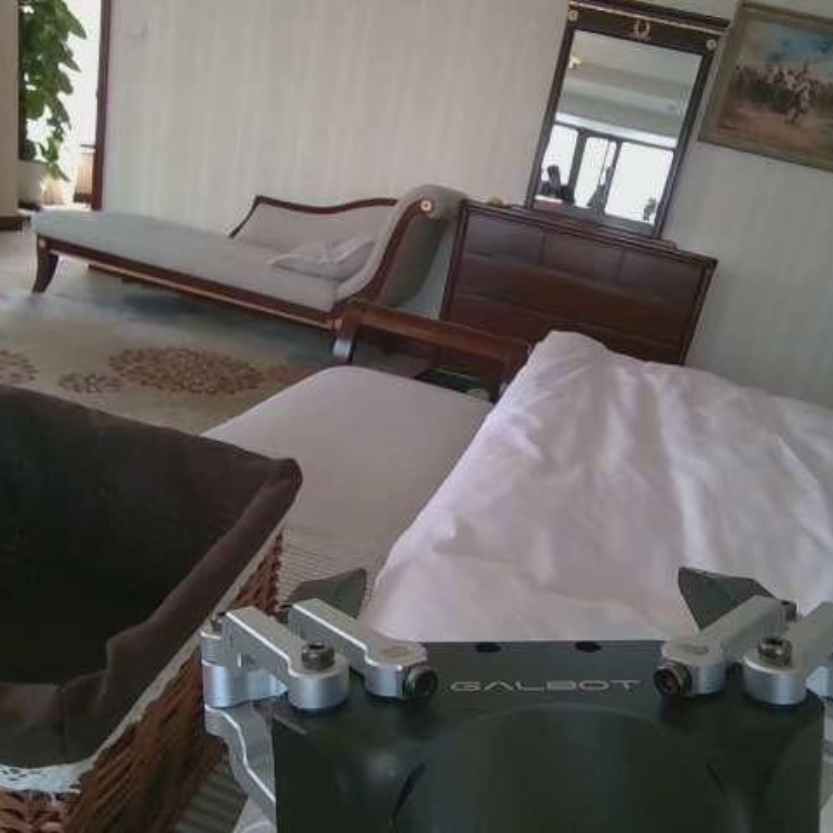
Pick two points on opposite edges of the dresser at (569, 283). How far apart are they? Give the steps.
Physical size ≈ 112.4 cm
Endpoints: (452, 258), (698, 312)
Apparent size = sqrt((698 - 452)^2 + (312 - 258)^2) = 252 px
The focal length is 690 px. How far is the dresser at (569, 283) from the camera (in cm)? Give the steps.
Distance from the camera = focal length * physical size / apparent size = 690 * 112.4 / 252 = 307.8 cm
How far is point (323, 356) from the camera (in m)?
3.277
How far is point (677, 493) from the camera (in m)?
0.840
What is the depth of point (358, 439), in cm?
124.8
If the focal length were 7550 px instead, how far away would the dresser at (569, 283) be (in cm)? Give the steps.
Distance from the camera = focal length * physical size / apparent size = 7550 * 112.4 / 252 = 3367.5 cm
